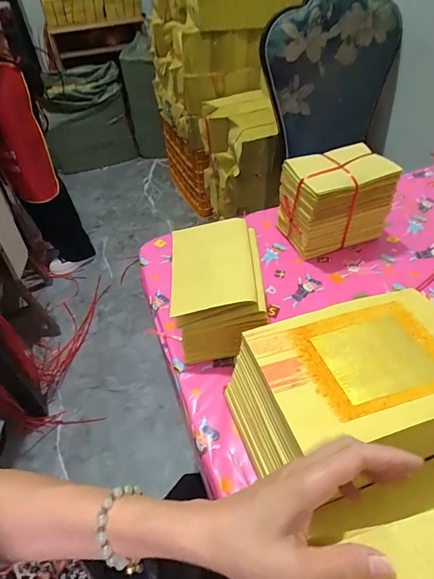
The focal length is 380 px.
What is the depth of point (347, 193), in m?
0.628
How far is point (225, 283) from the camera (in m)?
0.499
